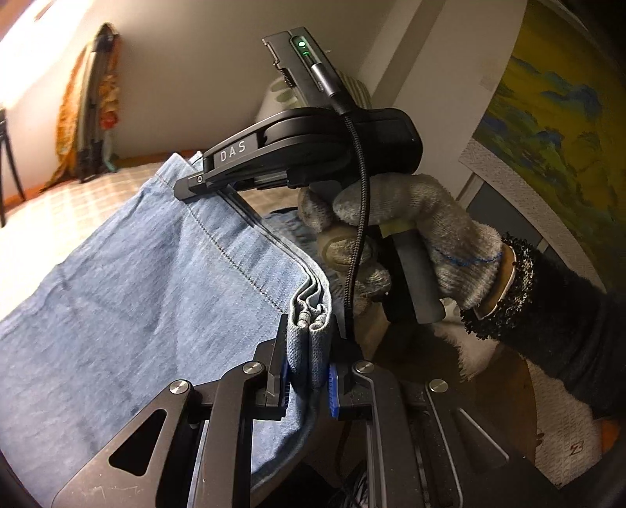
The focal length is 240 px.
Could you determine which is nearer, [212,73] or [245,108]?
[212,73]

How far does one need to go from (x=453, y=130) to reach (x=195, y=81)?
4.016ft

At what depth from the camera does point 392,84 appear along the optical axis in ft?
3.333

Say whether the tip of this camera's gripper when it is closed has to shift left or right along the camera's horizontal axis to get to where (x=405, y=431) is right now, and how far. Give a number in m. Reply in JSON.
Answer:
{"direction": "right", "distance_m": 0.025}

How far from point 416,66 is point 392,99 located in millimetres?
290

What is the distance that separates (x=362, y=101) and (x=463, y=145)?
0.591 meters

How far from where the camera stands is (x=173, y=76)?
0.348 metres

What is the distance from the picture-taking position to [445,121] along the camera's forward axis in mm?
1011

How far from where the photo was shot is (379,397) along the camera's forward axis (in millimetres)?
62

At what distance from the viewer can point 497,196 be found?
0.964 meters

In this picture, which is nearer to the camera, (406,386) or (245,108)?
(406,386)

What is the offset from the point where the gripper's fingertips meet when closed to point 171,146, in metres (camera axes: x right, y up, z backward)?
(-0.344, 0.317, -0.350)

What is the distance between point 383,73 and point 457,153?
0.569 m

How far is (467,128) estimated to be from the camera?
93.6 cm

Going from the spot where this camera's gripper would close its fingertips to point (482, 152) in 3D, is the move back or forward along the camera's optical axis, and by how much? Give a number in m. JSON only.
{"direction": "forward", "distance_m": 0.799}

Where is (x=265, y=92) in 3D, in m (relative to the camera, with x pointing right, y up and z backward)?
(-0.129, 0.475, -0.558)

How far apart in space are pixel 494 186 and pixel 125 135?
146.1 centimetres

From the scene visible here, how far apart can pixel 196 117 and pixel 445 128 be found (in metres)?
1.209

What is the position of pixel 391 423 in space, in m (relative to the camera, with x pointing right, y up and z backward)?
(0.022, -0.044, -0.052)

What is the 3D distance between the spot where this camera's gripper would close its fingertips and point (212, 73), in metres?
0.620

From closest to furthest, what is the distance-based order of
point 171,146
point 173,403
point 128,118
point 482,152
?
point 173,403 < point 128,118 < point 171,146 < point 482,152

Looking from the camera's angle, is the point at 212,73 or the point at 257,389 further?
the point at 212,73

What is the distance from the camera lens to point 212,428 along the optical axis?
4.9cm

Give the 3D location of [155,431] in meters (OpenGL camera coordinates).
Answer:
(-0.046, -0.050, -0.047)

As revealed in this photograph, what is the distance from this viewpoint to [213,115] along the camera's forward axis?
0.518m

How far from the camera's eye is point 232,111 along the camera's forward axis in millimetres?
549

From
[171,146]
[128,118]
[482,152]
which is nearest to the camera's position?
[128,118]
